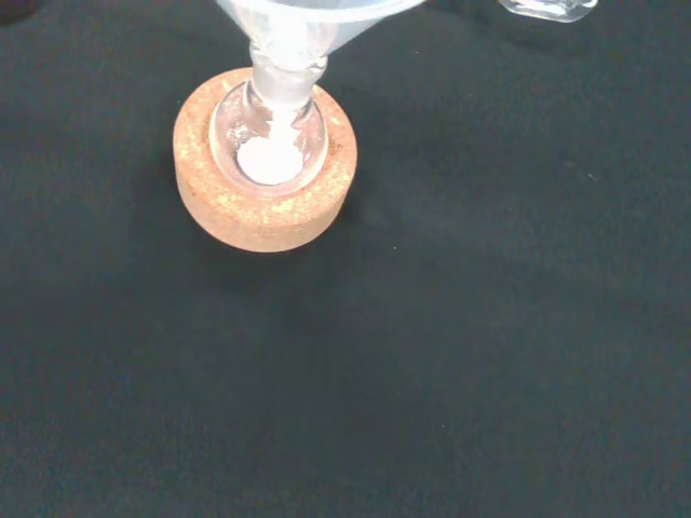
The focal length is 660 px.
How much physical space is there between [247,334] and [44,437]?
86mm

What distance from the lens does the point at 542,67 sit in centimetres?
36.9

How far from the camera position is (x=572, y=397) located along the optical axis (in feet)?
0.995

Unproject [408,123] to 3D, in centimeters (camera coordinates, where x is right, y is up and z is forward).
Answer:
(3.1, 7.0, 33.8)

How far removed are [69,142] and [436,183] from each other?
17.2 cm

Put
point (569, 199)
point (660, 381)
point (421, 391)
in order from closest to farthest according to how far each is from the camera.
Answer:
point (421, 391) < point (660, 381) < point (569, 199)

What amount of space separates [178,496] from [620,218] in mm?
251

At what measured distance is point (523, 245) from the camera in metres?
0.326

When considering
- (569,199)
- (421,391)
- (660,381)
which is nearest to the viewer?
(421,391)

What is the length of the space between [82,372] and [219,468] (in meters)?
0.067

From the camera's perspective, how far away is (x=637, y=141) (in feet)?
1.195

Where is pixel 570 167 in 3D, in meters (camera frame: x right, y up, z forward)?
(0.117, 0.049, 0.349)

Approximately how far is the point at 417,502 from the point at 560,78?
9.47 inches

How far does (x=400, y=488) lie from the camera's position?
0.274 m

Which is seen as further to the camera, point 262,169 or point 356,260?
point 356,260

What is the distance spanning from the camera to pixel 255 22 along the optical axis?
0.623 ft

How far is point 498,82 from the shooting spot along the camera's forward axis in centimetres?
35.9

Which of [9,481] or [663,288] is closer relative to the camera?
[9,481]

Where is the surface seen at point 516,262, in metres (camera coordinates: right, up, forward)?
(0.082, -0.001, 0.322)

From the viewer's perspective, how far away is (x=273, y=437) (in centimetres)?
27.0

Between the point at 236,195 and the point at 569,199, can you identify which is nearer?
the point at 236,195

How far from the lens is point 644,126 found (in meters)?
0.369

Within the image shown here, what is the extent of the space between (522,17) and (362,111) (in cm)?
12.0
